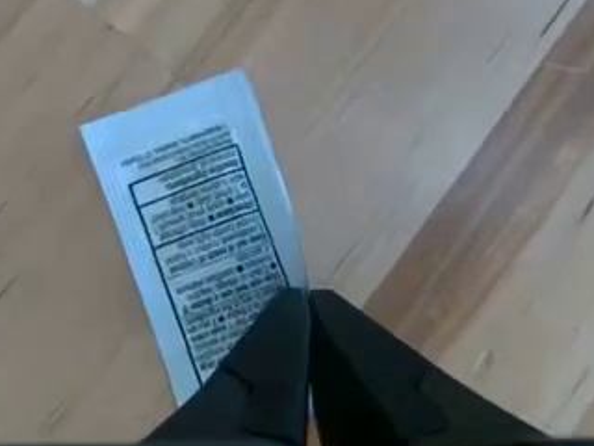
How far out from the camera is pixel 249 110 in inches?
4.00

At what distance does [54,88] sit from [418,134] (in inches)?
2.46

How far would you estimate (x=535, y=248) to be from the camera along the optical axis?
0.340 feet

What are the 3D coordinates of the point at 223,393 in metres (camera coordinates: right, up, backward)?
(-0.008, -0.019, -0.068)

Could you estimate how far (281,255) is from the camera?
100 millimetres

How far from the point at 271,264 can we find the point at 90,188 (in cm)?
3.3

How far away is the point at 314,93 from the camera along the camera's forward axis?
0.103 meters

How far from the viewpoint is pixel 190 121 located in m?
0.101

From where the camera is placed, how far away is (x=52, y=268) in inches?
3.81

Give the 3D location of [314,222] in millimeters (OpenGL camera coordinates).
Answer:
(3, 0, -101)

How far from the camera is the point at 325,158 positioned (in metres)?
0.102

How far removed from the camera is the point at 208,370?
9.7 centimetres

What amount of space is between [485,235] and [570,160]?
0.020 meters

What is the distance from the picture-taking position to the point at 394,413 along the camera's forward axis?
64 millimetres

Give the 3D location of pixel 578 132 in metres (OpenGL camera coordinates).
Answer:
(0.048, 0.016, -0.106)

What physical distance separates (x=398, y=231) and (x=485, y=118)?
25 millimetres

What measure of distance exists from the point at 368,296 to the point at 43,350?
5.4 cm

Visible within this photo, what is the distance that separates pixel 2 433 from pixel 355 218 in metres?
0.067
